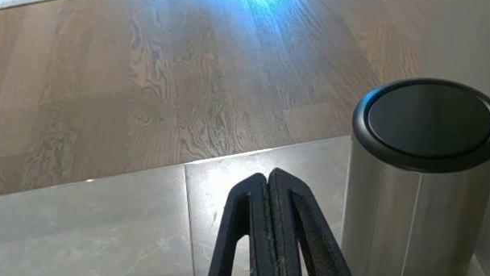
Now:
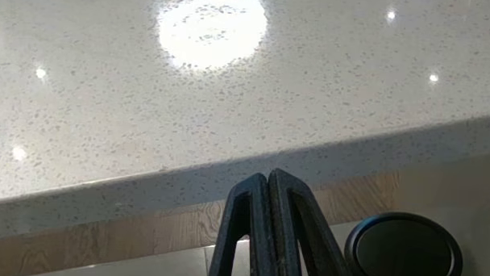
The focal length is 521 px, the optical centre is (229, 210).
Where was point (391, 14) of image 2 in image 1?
out of view
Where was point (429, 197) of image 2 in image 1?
[455, 74]
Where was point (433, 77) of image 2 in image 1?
out of view
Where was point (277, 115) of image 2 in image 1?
out of view
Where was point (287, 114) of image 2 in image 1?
out of view
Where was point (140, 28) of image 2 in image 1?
out of view
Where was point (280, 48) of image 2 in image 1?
out of view
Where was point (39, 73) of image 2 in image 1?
out of view
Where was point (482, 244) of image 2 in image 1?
out of view
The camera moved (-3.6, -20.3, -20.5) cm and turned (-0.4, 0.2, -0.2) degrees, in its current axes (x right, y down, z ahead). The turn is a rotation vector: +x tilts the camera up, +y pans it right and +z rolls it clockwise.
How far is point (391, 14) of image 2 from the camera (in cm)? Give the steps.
Match in image 1: out of view, so can't triangulate
Depth: about 45.2 cm
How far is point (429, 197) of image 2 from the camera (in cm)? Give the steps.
Match in image 1: (455, 74)
Lens distortion: small
Without the rotation = (455, 74) rotated by (0.4, -0.2, 0.2) degrees = (454, 71)
Parallax in y = 71 - 197 = -126 px
Pixels from centre = 71 - 210 = -139 px
Depth = (focal length * move down - pixels from centre * move ahead) / parallax = (521 * (-20.3) - (-139) * (-20.5)) / (-126) = (-10576.3 - 2849.5) / (-126) = -13425.8 / (-126) = 106.6 cm
